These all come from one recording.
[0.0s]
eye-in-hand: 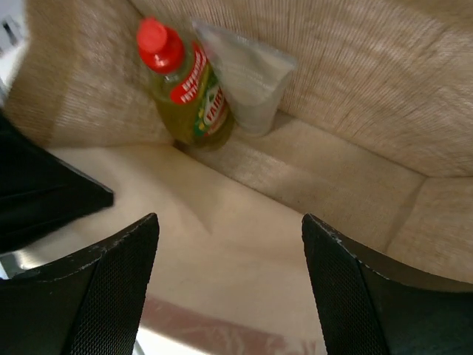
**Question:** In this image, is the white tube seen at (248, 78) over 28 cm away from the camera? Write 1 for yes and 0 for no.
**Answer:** 0

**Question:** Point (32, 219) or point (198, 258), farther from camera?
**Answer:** Point (198, 258)

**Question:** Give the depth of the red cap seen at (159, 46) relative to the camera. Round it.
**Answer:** About 18 cm

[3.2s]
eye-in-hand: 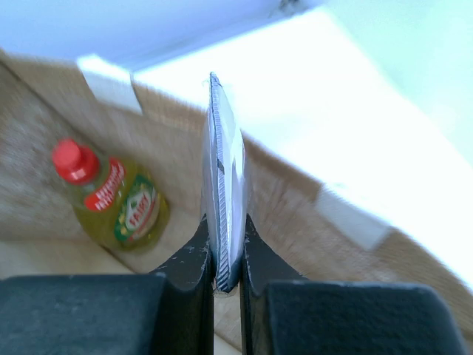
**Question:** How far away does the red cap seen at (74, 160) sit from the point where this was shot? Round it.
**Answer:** About 21 cm

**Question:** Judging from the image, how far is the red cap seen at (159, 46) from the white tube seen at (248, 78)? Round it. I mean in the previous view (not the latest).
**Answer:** About 7 cm

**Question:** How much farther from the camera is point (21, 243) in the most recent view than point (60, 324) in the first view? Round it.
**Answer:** 19 cm

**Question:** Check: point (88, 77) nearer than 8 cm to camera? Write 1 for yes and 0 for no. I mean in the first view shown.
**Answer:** 0

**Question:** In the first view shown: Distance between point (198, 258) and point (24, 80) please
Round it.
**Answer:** About 16 cm

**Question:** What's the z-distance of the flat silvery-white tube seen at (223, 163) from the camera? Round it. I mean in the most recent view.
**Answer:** About 10 cm

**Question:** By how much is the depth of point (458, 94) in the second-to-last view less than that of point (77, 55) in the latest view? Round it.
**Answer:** 36 cm

